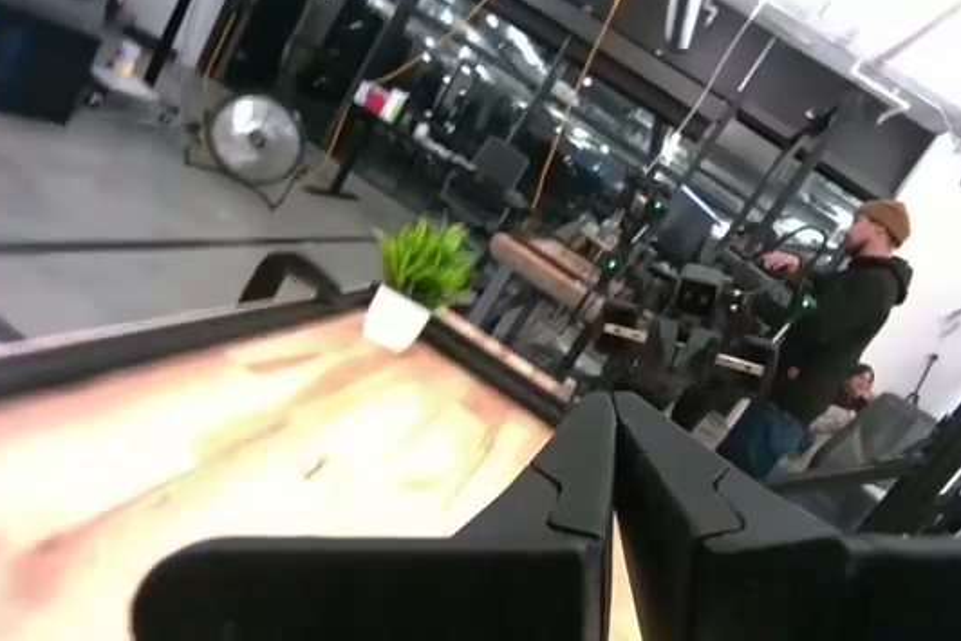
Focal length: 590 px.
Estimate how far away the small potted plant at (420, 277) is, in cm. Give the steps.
True size ≈ 15.1 cm
Edges: (411, 343), (429, 225)
Size in pixels = √((429 - 411)² + (343 - 225)²) = 119 px
Distance from the camera = focal length · true size / size in pixels = 590 · 15.1 / 119 = 74.9 cm
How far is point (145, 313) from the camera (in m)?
2.006
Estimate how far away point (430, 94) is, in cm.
453.7
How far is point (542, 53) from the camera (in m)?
4.400
